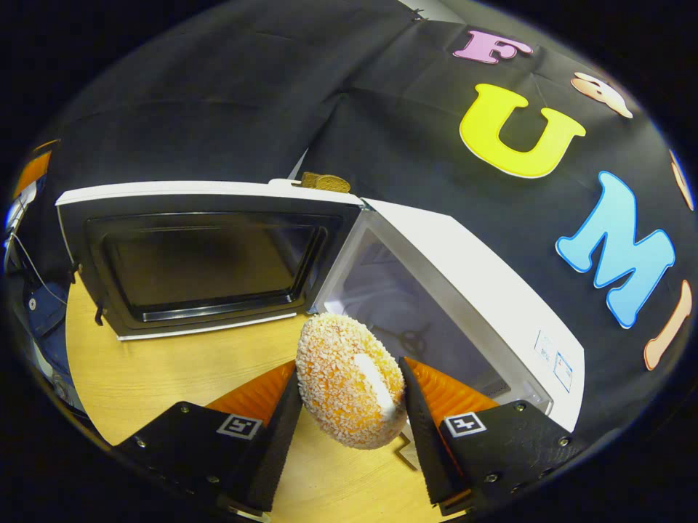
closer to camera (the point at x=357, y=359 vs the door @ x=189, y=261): The point at x=357, y=359
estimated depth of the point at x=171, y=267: 203 mm
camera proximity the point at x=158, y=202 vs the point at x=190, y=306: The point at x=158, y=202
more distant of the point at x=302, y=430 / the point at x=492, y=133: The point at x=492, y=133
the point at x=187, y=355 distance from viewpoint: 248 mm
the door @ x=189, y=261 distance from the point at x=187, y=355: 163 mm
